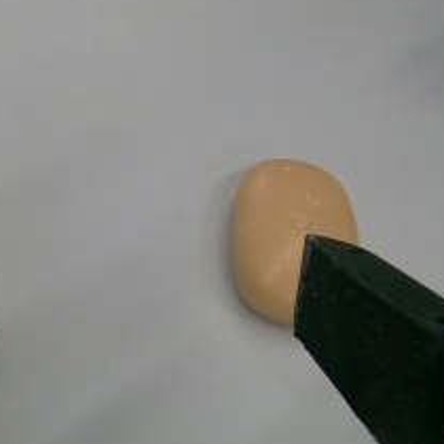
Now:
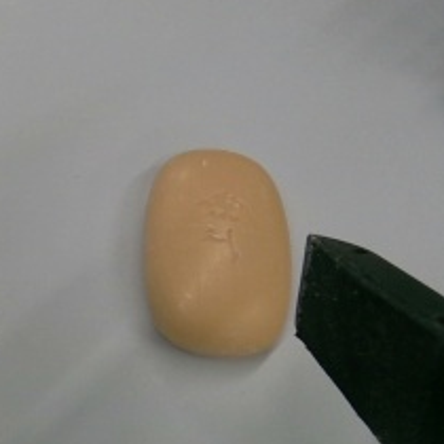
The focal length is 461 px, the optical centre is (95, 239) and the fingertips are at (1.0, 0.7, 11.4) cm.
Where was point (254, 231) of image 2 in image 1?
[330, 225]
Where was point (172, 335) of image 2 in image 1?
[257, 304]
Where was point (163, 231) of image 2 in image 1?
[253, 218]
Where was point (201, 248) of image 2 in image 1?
[285, 233]
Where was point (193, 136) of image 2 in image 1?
[270, 151]
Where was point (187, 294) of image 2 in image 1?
[273, 269]
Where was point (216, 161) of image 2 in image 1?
[297, 168]
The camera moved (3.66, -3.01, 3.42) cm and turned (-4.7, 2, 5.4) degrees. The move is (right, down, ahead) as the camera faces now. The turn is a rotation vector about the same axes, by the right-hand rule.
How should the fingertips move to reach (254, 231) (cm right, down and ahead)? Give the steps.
Same point in image 1: (330, 225)
Lens distortion: small
With the camera's turn undone = (330, 225) rotated by (4.7, -2, -5.4) degrees = (308, 166)
Parallax in y = 166 - 231 = -65 px
Pixels from centre = 166 - 239 = -73 px
Depth = (focal length * move down - pixels from centre * move ahead) / parallax = (461 * (-3.01) - (-73) * 3.42) / (-65) = (-1387.61 - (-249.66)) / (-65) = -1137.95 / (-65) = 17.5 cm
Right of the camera = (x - centre x) * depth / focal length = (254 - 95) * 17.5 / 461 = 6.0 cm
Down from the camera = (y - centre y) * depth / focal length = (231 - 239) * 17.5 / 461 = -0.3 cm
From the fingertips = (right, down, depth) - fingertips = (6.0, -0.3, 17.5) - (1.0, 0.7, 11.4) = (5.0, -1.0, 6.1) cm
Between the fingers? no
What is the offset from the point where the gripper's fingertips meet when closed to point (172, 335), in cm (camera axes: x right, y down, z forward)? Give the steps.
Same point in image 1: (257, 304)
Lens distortion: small
With the camera's turn undone = (257, 304) rotated by (4.7, -2, -5.4) degrees = (242, 251)
Parallax in y = 251 - 335 = -84 px
Pixels from centre = 251 - 239 = 12 px
Depth = (focal length * move down - pixels from centre * move ahead) / parallax = (461 * (-3.01) - 12 * 3.42) / (-84) = (-1387.61 - 41.04) / (-84) = -1428.65 / (-84) = 17.0 cm
Right of the camera = (x - centre x) * depth / focal length = (172 - 95) * 17.0 / 461 = 2.8 cm
Down from the camera = (y - centre y) * depth / focal length = (335 - 239) * 17.0 / 461 = 3.5 cm
From the fingertips = (right, down, depth) - fingertips = (2.8, 3.5, 17.0) - (1.0, 0.7, 11.4) = (1.8, 2.8, 5.6) cm
Between the fingers? no
